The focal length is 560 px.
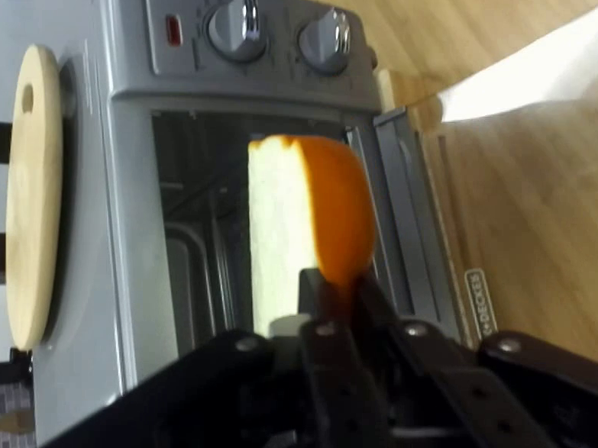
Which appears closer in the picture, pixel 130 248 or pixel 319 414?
pixel 319 414

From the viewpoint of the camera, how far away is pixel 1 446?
947 millimetres

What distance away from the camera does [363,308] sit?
0.495 feet

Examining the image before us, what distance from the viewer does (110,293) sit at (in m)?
0.28

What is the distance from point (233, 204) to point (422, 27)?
20.7 cm

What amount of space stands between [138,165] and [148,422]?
0.22 m

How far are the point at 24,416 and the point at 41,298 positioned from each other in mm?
815

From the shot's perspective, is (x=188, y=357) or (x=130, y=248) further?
(x=130, y=248)

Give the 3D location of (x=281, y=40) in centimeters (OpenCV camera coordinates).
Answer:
(-1.1, -11.2, 34.8)

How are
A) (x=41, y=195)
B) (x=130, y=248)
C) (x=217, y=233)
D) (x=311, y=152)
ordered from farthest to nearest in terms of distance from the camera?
(x=217, y=233) > (x=41, y=195) > (x=130, y=248) > (x=311, y=152)

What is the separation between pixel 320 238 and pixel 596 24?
275mm

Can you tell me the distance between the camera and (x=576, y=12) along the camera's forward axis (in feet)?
1.18

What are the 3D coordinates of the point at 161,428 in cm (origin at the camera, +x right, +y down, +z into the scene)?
(-2.3, 3.5, 9.2)

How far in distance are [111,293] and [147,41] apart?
0.14 m

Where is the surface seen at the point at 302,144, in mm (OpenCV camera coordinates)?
(1, -25, 176)

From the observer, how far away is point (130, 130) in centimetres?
29.4

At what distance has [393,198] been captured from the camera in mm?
363

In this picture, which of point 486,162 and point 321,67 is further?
point 486,162

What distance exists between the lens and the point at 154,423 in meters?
0.09

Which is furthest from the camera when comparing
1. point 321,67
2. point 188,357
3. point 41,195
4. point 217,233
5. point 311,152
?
point 217,233

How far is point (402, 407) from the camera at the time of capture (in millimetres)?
125

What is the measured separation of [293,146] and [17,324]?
0.29 meters

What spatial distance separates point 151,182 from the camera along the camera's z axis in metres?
0.29
